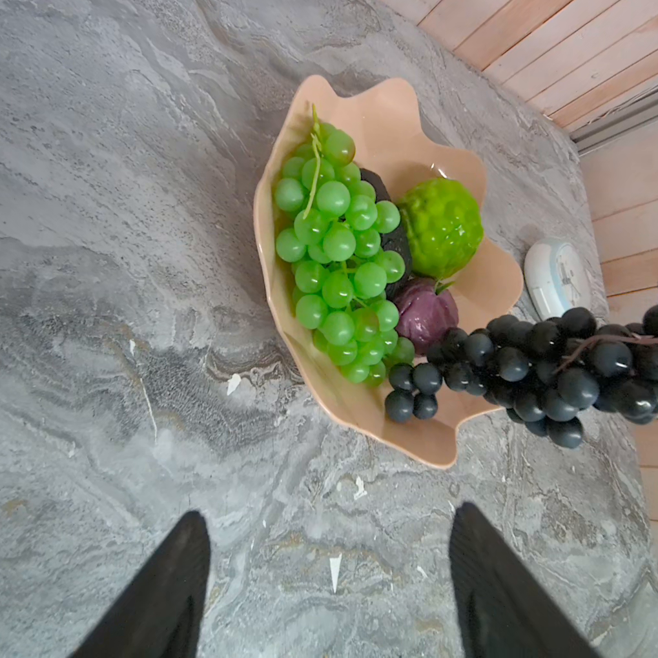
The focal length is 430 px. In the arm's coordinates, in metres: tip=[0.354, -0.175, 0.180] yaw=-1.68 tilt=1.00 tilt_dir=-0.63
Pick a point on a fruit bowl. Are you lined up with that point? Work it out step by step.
Fruit bowl: pixel (378, 115)
Where the gripper would land, going straight down: (131, 482)
Error right in the picture ≈ 0.119 m
Error up in the picture ≈ 0.224 m
Picture right, in the arm's axes = (cos(yaw), sin(yaw)) = (cos(-1.68), sin(-1.68)) = (-0.109, -0.994)
Picture up, in the arm's axes = (-sin(yaw), cos(yaw)) = (0.994, -0.109)
Move = error right × picture right + error up × picture up = 0.119 × (-0.109, -0.994) + 0.224 × (0.994, -0.109) = (0.210, -0.143) m
Target = tip + move = (0.354, -0.175) + (0.210, -0.143) = (0.564, -0.318) m
Distance to move = √(0.210² + (-0.143)²) = 0.254 m
Lined up (within 0.02 m)? 0.254 ≥ 0.02, so no
